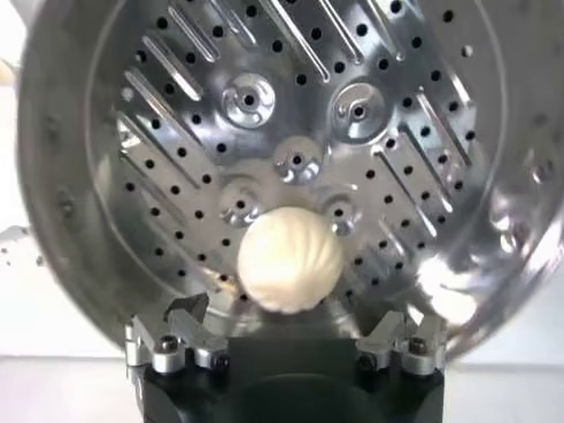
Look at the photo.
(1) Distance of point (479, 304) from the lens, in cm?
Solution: 24.7
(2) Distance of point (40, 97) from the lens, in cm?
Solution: 18.0
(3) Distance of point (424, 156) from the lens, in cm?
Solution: 26.8
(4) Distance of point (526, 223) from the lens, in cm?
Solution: 24.0
